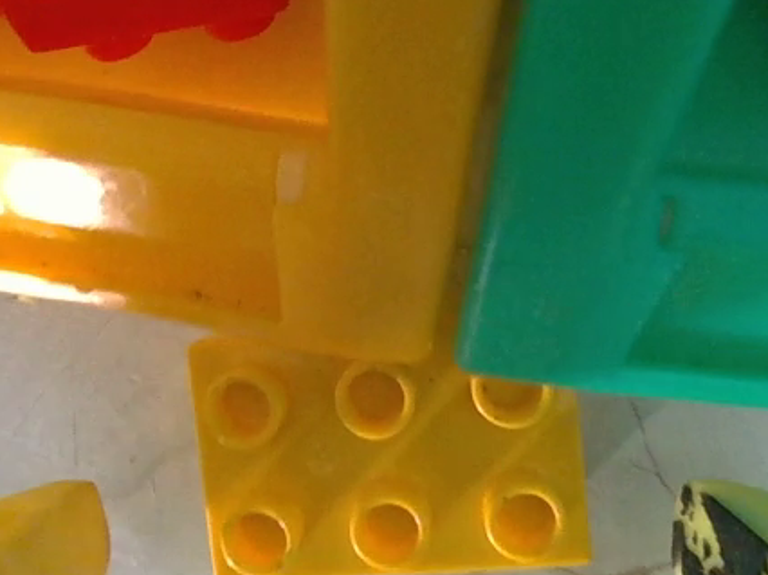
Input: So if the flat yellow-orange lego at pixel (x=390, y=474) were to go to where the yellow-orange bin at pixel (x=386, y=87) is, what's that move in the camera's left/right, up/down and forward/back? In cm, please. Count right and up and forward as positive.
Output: -0.1, 3.7, -4.0
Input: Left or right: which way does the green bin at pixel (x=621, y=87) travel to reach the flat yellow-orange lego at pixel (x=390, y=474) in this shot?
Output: left
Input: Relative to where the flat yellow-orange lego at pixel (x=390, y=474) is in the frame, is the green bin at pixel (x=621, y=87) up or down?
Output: up
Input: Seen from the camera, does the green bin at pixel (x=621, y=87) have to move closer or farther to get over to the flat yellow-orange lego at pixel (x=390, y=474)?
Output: farther
